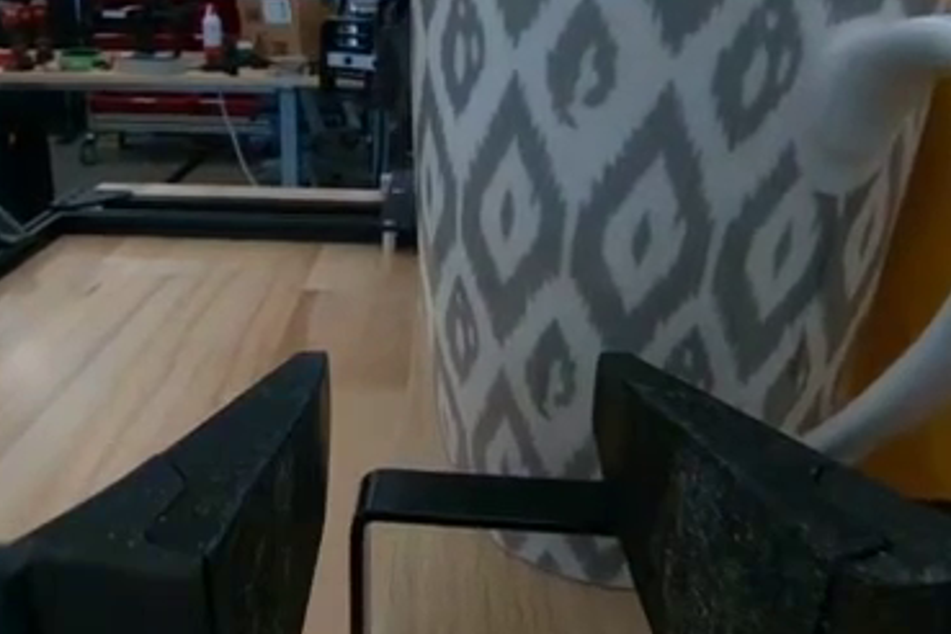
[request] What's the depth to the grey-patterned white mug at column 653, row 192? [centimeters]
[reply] 13.1 cm
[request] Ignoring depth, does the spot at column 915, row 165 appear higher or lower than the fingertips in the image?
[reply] Higher
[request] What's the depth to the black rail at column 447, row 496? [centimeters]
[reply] 12.4 cm
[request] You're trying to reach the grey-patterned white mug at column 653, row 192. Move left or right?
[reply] Right
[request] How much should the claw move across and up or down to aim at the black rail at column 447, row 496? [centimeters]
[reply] Left by 0.3 cm / down by 2.1 cm
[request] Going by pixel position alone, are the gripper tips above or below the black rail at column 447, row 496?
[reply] Above
